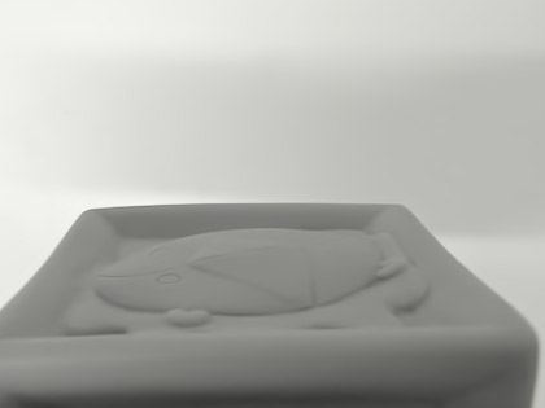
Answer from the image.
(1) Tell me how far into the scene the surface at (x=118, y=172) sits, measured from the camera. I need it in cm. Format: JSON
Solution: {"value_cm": 24.1}
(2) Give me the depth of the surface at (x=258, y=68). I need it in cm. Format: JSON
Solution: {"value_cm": 23.4}
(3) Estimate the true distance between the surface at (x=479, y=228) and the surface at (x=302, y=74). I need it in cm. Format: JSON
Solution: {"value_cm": 8.7}
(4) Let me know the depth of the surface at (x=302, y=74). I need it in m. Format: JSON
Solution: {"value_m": 0.235}
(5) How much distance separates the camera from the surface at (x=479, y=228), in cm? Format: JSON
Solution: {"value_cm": 24.8}
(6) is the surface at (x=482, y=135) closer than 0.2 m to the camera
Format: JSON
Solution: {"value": false}
